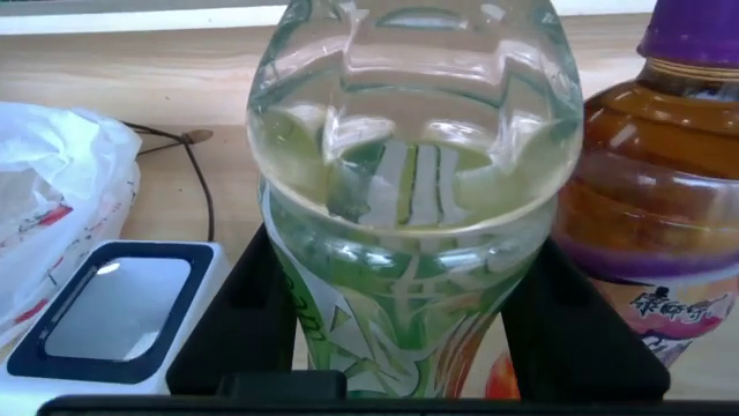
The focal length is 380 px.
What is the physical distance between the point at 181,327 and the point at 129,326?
0.03m

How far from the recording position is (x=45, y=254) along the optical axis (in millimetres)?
312

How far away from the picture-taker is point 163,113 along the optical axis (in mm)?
598

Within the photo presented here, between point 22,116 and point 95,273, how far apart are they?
32.0 centimetres

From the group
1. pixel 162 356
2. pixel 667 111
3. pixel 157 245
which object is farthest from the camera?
pixel 157 245

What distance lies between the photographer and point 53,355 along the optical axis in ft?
0.67

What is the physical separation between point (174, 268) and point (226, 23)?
0.30 metres

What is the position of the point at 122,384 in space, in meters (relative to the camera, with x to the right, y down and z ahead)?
(-0.119, 0.087, 0.186)

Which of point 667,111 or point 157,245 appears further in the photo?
point 157,245

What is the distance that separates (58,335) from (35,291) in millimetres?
120

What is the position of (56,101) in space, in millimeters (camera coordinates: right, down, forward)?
(-499, -170, 611)

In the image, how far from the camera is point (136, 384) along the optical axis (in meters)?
0.18

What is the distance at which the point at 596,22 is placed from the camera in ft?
1.42

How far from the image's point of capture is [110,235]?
1.181 feet

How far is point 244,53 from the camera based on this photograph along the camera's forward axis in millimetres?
528

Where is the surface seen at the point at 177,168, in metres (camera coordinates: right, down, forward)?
(-0.243, -0.050, 0.489)

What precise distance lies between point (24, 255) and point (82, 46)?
0.39 m

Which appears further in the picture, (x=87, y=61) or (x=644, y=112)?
(x=87, y=61)

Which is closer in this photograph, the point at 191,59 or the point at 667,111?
the point at 667,111

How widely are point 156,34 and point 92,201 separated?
30.1cm

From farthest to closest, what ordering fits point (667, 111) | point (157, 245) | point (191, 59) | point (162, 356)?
1. point (191, 59)
2. point (157, 245)
3. point (162, 356)
4. point (667, 111)

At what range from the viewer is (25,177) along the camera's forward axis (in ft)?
1.47

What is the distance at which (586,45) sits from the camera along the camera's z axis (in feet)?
1.48
